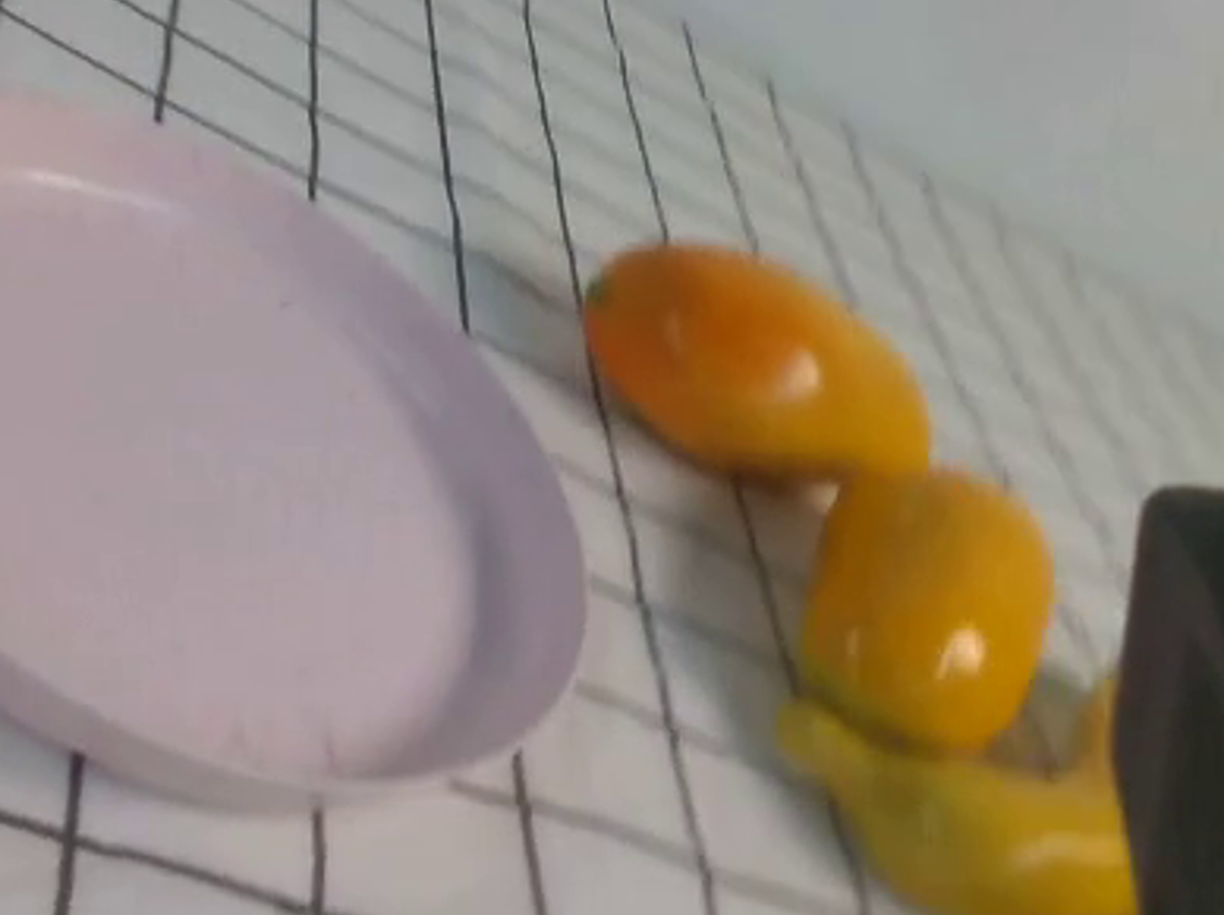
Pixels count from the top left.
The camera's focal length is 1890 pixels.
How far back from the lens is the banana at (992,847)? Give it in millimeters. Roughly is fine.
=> Approximately 423 mm.
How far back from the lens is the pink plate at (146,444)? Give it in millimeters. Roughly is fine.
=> Approximately 381 mm.
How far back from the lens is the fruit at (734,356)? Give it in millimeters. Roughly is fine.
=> Approximately 486 mm.
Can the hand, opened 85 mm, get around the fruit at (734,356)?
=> Yep.
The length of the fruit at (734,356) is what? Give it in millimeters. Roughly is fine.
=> Approximately 86 mm.
